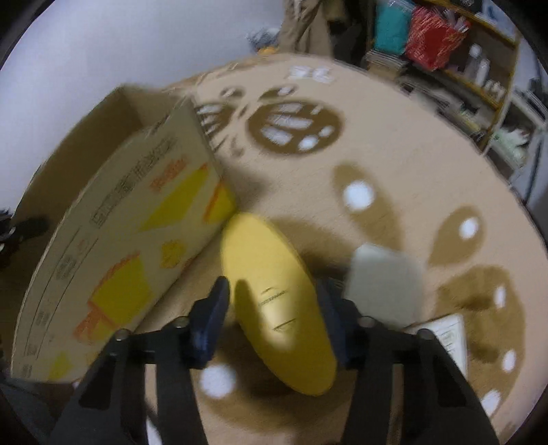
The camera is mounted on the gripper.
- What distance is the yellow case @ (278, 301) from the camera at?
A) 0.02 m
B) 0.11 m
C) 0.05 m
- B) 0.11 m
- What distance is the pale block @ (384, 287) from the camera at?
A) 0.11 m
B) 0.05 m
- A) 0.11 m
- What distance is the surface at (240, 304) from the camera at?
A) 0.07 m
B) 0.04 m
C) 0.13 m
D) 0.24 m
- C) 0.13 m
